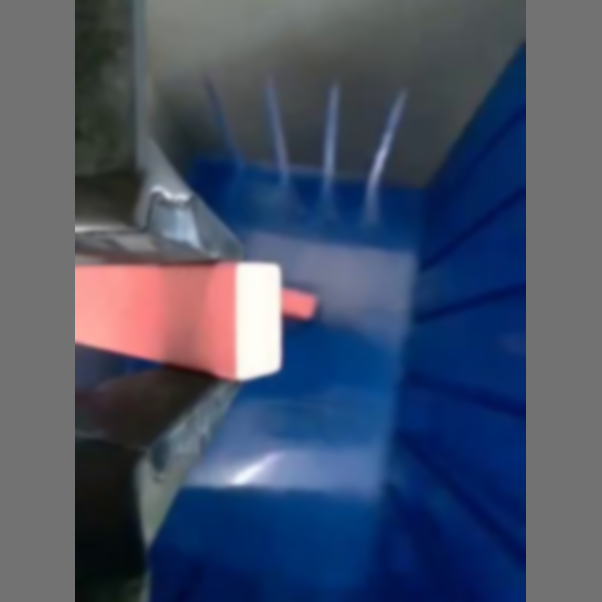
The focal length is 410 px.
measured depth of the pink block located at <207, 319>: 8 centimetres
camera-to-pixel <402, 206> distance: 28 centimetres
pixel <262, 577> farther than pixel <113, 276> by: 14 centimetres
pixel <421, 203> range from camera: 28 centimetres
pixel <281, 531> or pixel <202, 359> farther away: pixel <281, 531>
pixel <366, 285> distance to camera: 28 centimetres
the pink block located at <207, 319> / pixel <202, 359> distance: 1 centimetre
